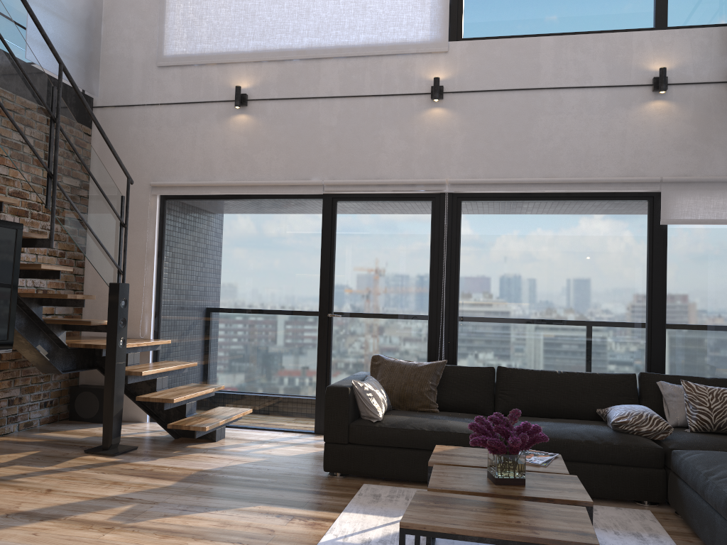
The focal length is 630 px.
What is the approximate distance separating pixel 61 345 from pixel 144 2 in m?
3.23

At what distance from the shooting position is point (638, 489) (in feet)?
11.8

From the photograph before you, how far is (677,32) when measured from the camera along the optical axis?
15.8 ft

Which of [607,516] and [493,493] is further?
[607,516]

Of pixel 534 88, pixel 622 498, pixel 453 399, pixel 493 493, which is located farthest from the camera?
pixel 534 88

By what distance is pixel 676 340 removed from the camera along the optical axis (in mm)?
4809

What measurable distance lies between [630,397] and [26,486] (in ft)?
12.6

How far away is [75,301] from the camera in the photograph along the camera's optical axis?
14.6ft

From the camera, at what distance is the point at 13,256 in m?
3.67

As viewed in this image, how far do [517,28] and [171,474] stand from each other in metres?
4.28

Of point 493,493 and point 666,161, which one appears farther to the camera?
point 666,161

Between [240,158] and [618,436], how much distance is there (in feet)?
12.3

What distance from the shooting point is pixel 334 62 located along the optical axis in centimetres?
539

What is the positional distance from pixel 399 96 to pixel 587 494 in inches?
145

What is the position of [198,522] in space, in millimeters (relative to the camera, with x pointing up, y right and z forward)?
(-1186, -814, 3105)

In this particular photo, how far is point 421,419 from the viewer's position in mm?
4053

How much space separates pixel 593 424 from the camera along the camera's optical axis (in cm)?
412

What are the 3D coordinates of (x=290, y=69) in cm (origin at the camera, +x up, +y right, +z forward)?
(185, -63, 547)

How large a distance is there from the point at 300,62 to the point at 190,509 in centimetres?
379

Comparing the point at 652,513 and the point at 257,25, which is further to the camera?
the point at 257,25

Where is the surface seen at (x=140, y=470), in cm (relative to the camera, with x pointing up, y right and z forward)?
(-120, -142, 401)

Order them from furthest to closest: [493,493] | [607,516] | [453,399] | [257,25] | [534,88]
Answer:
[257,25] > [534,88] > [453,399] > [607,516] > [493,493]

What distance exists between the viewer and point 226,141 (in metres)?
5.56
